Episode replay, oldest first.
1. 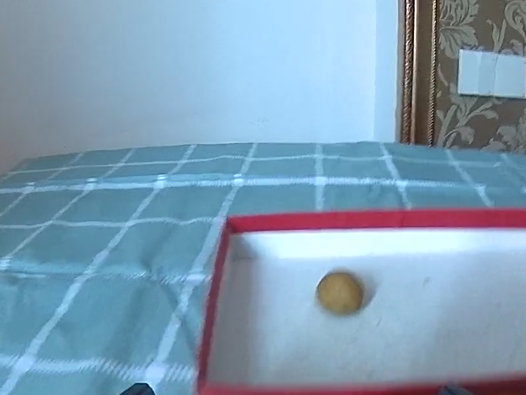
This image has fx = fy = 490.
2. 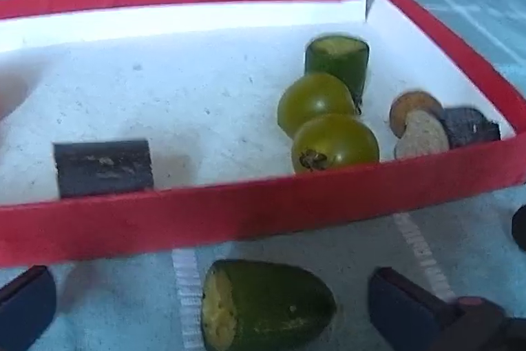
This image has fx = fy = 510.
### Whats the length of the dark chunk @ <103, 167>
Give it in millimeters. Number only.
31

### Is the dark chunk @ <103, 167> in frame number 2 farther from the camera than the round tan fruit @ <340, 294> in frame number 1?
no

